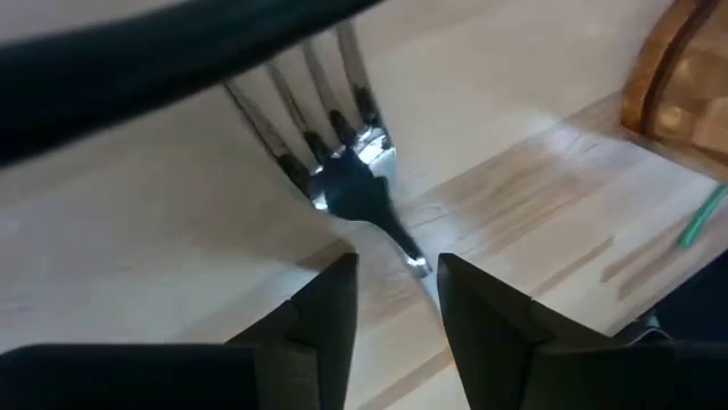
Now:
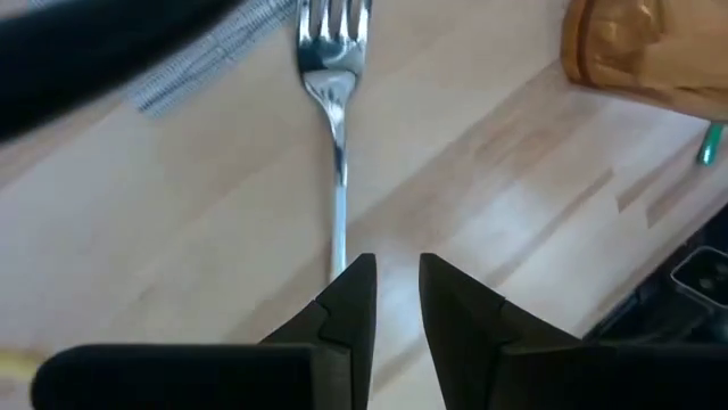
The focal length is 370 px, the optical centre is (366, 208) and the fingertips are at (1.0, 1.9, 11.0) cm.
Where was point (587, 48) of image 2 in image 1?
[661, 89]
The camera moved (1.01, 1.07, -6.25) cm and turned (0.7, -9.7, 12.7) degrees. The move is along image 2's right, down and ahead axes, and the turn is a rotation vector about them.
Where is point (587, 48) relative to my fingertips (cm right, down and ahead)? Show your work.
Same point in image 1: (661, 89)
Lens distortion: small
Without the rotation = (661, 89) rotated by (-0.7, 9.7, -12.7) degrees = (737, -4)
Shift in x = 737 − 587 = 150 px
Pixels from centre = 737 − 366 = 371 px
Depth = (focal length × move right − pixels from centre × move ahead) / shift = (370 × 1.01 − 371 × (-6.25)) / 150 = (373.7 − (-2318.75)) / 150 = 2692.45 / 150 = 17.9 cm
Right of the camera ≈ 10.9 cm
Down from the camera ≈ -7.8 cm
From the fingertips = (right, down, depth) − fingertips = (10.9, -7.8, 17.9) − (1.0, 1.9, 11.0) = (9.9, -9.7, 6.9) cm
If I closed now, would that point be between the fingertips? no
